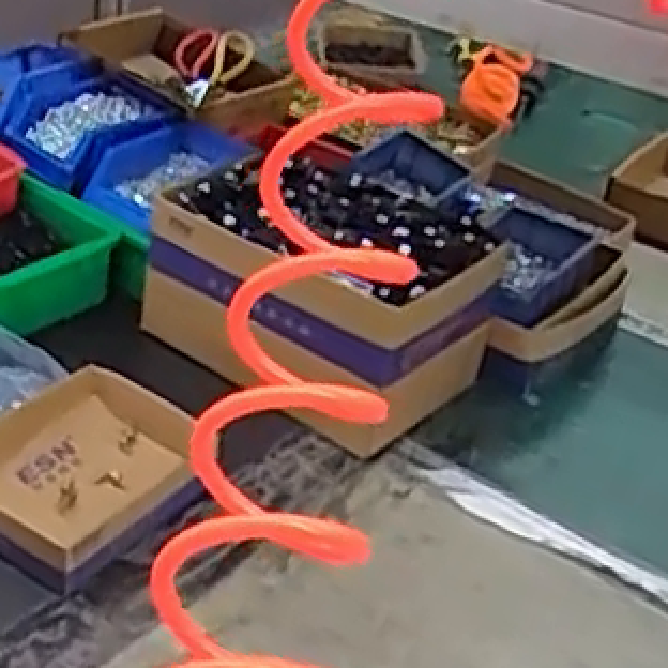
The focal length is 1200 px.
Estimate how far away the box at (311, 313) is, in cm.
104.7
